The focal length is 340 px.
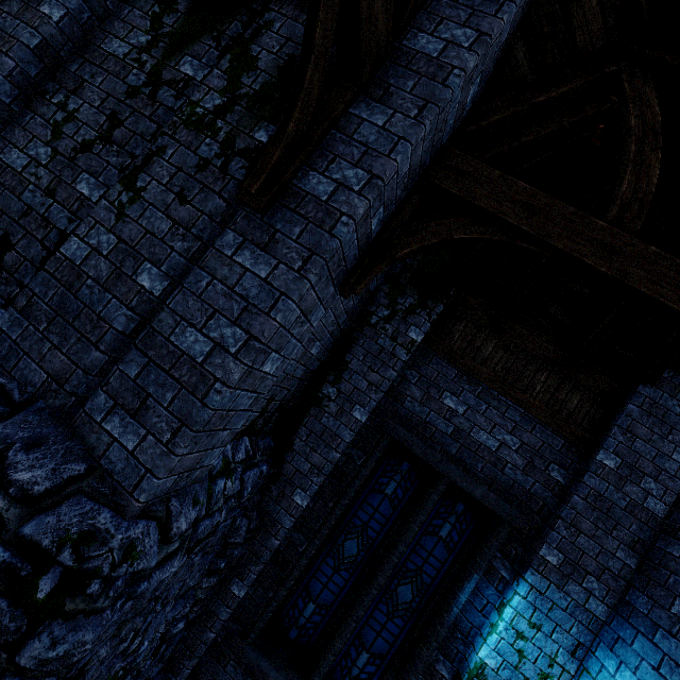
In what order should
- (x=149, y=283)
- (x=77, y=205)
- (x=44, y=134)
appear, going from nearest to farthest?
1. (x=149, y=283)
2. (x=77, y=205)
3. (x=44, y=134)

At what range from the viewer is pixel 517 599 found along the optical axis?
439 centimetres

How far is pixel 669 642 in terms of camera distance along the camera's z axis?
3.59 m

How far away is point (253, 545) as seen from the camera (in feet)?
16.1

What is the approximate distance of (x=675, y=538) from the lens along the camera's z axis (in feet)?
13.8

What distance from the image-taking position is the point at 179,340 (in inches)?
96.0

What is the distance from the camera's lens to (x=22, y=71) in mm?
3387

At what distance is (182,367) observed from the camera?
2.39 metres

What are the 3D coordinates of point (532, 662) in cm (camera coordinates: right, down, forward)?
(240, 400, 422)

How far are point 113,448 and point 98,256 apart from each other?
148 centimetres

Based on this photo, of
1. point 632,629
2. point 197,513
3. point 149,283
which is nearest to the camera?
point 149,283

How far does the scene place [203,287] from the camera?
251 centimetres

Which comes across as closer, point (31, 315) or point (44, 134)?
point (31, 315)

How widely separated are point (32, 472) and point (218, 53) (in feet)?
12.9

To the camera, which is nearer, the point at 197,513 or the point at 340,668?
the point at 197,513

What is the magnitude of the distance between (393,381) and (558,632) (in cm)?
372

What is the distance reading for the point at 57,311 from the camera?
2611 mm

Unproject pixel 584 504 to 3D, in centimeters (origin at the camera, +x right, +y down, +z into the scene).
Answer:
(325, 218, 452)

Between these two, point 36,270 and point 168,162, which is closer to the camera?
point 168,162

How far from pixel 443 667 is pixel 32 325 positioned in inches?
243

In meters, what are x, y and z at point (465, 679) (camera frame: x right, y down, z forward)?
(1.59, 4.29, 4.29)

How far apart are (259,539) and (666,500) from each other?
216 inches

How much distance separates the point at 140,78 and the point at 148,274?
2.35 m
